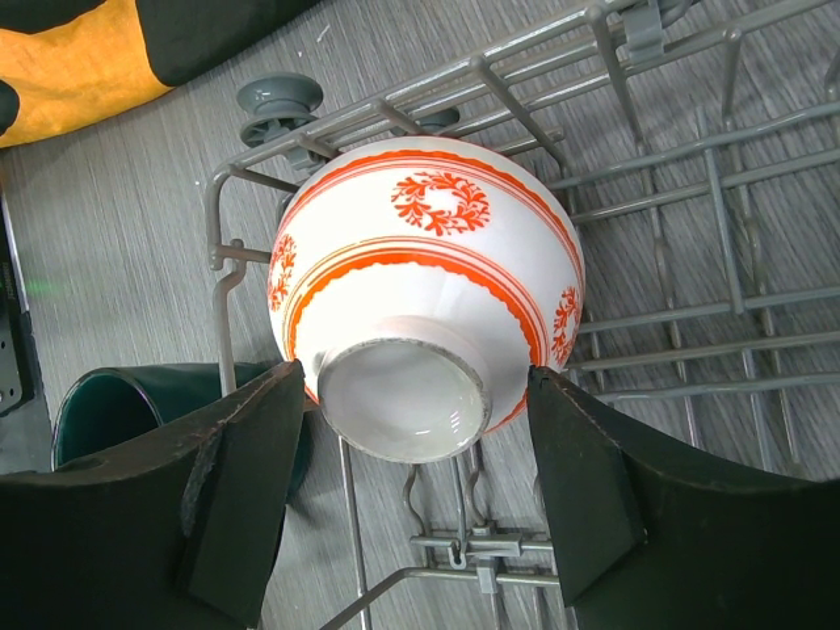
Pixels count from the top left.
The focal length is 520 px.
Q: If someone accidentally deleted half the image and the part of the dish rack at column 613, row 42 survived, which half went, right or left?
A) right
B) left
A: B
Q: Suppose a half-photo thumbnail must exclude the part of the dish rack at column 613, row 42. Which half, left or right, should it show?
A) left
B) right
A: A
